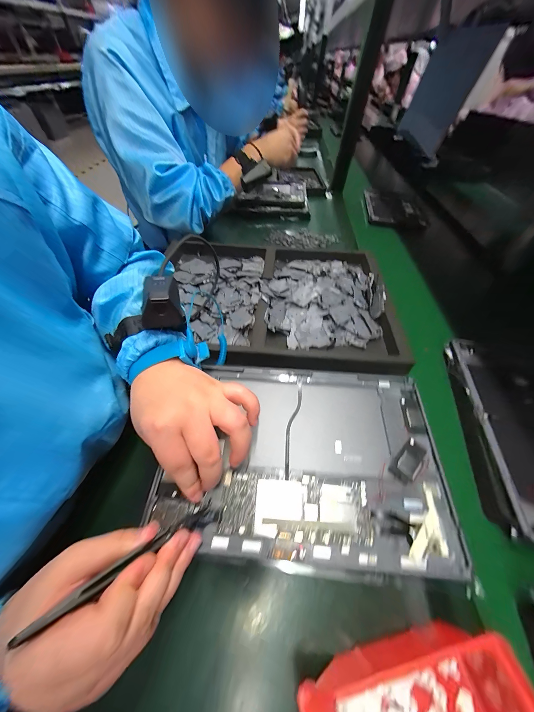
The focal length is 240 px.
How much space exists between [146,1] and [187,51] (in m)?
0.169

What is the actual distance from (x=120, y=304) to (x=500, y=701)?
447mm

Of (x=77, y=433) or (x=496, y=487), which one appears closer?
(x=77, y=433)

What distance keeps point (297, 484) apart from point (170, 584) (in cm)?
11.3

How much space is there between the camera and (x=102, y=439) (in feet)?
0.721

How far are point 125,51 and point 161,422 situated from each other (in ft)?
2.078

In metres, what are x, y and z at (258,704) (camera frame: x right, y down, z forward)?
(-0.007, 0.256, 0.173)

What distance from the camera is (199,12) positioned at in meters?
0.499

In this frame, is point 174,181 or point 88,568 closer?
point 88,568

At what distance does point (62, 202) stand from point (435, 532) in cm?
41.7

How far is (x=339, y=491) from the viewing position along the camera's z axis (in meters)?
0.208

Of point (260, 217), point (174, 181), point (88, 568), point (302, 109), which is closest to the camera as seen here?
point (88, 568)

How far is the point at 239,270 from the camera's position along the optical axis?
47.6cm

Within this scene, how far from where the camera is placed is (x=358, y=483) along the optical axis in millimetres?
210

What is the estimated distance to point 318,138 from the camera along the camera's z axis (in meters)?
1.197

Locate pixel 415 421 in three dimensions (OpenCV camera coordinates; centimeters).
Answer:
(15.0, 6.7, 23.9)

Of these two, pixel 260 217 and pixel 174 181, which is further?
pixel 260 217

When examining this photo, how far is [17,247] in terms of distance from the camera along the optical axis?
0.166 metres

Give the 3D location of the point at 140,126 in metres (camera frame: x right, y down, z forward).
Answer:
(-0.233, -0.420, 0.433)

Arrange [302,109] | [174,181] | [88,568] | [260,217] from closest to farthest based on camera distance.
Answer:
[88,568]
[174,181]
[260,217]
[302,109]

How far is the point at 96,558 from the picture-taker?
6.16 inches

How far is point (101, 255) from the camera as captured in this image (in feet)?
0.822

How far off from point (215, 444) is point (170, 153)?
561 mm
